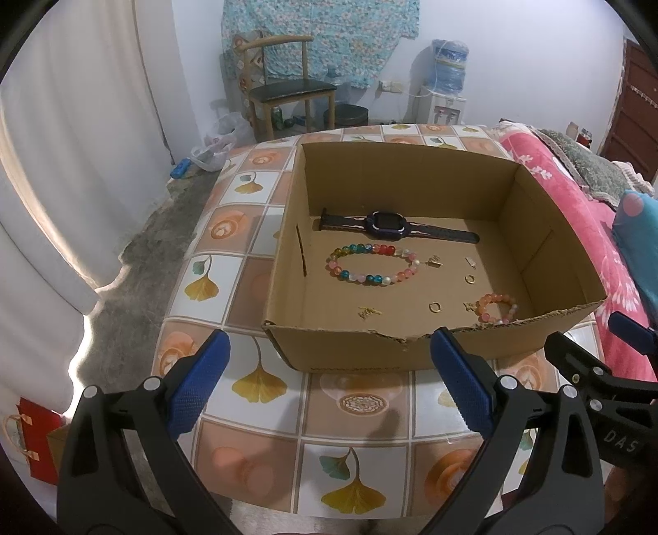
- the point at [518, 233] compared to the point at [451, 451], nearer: point at [451, 451]
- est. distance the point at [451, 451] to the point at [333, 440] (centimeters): 11
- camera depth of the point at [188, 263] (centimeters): 30
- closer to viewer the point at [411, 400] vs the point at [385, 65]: point at [411, 400]
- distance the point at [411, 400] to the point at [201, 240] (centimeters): 33
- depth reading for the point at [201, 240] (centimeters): 33
